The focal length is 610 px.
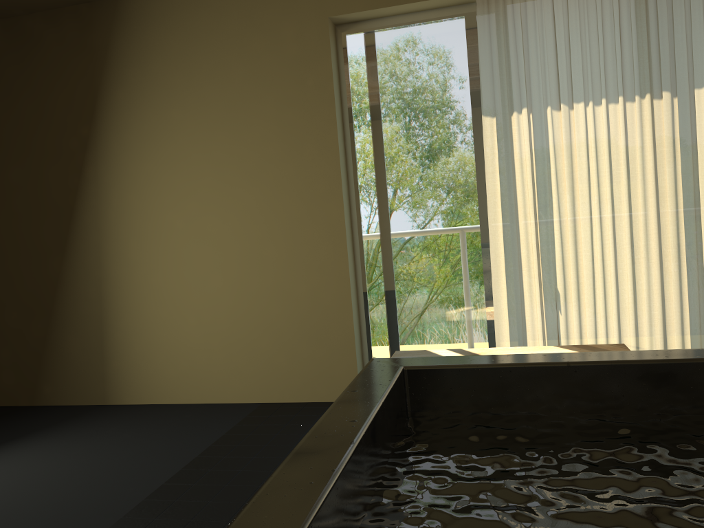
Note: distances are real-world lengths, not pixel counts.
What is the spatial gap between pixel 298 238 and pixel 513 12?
5.82 feet

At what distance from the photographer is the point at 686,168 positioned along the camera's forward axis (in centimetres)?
319

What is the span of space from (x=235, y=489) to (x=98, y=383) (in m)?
1.98

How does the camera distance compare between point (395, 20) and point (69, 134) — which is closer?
point (395, 20)

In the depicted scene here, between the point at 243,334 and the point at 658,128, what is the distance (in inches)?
105

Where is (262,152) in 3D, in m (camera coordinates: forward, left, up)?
(3.76, 0.55, 0.63)

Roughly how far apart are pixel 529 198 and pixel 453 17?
3.85 ft

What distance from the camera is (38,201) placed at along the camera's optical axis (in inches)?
164

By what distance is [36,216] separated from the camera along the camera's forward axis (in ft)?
13.7

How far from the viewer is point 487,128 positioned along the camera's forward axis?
3402 millimetres

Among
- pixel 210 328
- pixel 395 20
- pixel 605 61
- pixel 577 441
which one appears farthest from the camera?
pixel 210 328

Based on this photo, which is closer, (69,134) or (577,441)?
(577,441)

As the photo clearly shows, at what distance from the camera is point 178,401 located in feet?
13.1

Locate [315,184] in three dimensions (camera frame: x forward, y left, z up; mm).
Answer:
(3694, 223, 425)

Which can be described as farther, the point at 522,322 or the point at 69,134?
the point at 69,134

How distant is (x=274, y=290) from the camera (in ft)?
12.5

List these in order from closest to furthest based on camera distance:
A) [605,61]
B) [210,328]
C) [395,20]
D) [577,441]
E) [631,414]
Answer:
1. [577,441]
2. [631,414]
3. [605,61]
4. [395,20]
5. [210,328]

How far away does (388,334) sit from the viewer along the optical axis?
3.83 metres

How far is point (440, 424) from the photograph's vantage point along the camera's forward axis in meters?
1.31

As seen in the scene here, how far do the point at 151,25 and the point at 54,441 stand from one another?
8.47ft

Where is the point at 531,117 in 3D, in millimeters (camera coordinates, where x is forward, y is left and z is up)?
(3339, -981, 753)

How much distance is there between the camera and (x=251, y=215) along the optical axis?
12.5ft

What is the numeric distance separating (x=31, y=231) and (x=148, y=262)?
91 cm
